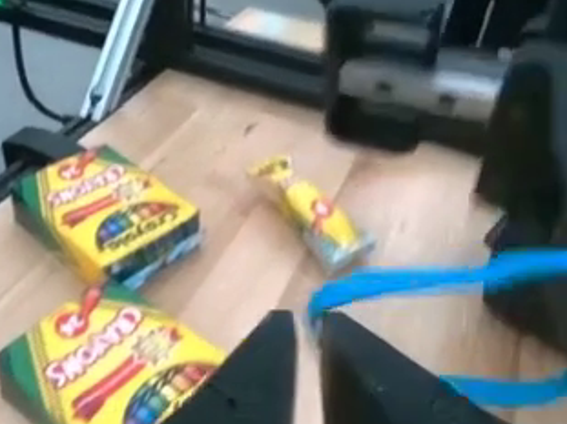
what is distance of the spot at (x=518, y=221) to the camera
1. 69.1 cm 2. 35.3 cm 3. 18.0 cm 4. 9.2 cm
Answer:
3
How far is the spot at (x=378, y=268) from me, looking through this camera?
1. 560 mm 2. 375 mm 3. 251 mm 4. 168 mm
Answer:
2
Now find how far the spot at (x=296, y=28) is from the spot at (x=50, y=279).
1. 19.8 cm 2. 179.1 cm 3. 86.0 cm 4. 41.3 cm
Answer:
4
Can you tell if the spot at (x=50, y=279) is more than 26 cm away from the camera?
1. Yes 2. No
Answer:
1
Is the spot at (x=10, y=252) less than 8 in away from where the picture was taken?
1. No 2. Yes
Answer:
1
